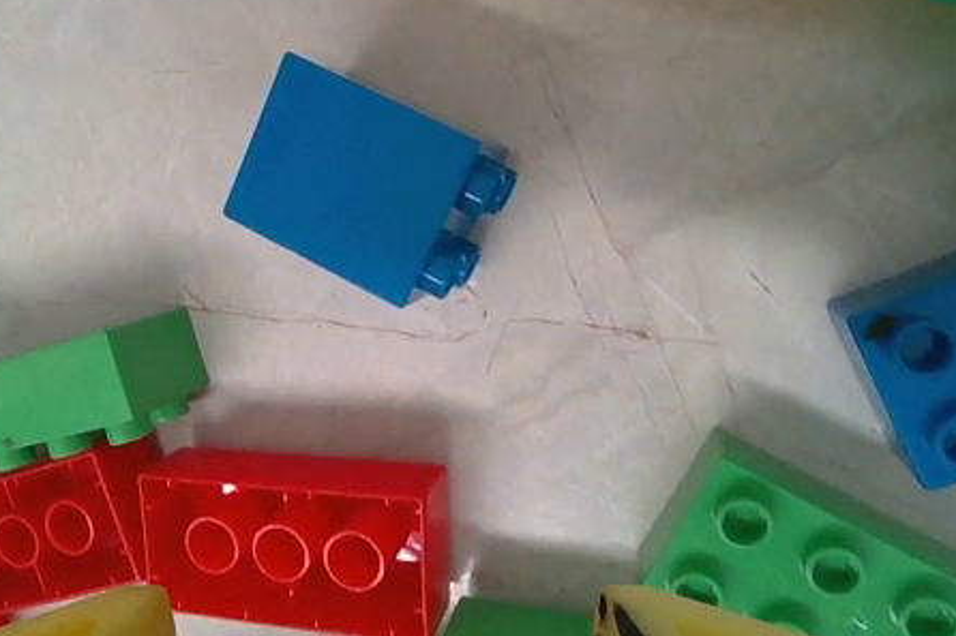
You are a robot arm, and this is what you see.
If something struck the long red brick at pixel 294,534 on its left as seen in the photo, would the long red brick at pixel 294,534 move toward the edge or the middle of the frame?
The middle.
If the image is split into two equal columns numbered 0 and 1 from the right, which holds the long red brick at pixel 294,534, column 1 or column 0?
Column 1.
